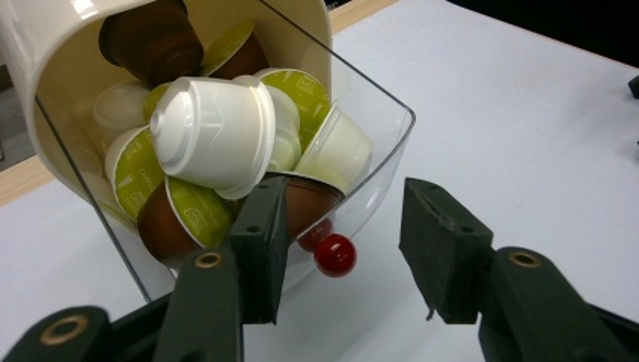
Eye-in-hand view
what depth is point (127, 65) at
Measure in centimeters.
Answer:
17 centimeters
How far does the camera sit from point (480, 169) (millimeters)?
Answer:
311 millimeters
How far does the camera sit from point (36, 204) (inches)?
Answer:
13 inches
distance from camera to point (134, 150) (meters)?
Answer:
0.13 meters
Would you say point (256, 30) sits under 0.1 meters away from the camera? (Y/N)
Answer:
N
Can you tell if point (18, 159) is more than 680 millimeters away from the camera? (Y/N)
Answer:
Y
